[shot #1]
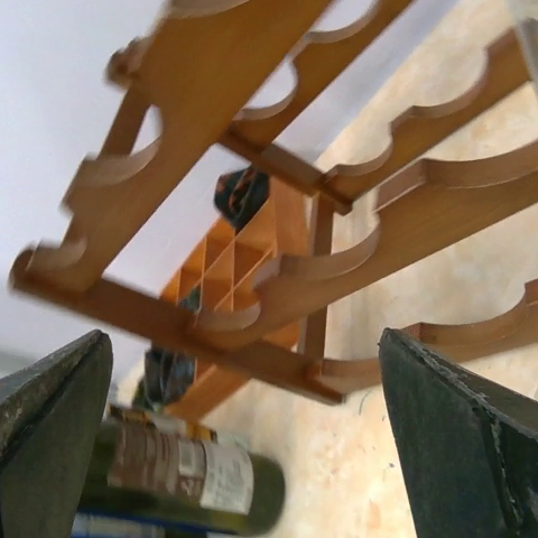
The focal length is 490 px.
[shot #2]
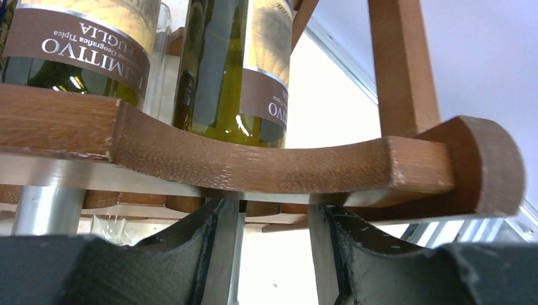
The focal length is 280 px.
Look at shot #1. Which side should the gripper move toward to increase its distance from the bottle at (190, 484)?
right

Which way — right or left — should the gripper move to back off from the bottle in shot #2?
right

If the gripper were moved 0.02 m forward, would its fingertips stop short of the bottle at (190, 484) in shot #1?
yes

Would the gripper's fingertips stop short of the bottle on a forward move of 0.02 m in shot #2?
yes

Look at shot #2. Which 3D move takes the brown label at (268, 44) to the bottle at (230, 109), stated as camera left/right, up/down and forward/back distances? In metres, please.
0.020 to the left, 0.040 down and 0.012 back

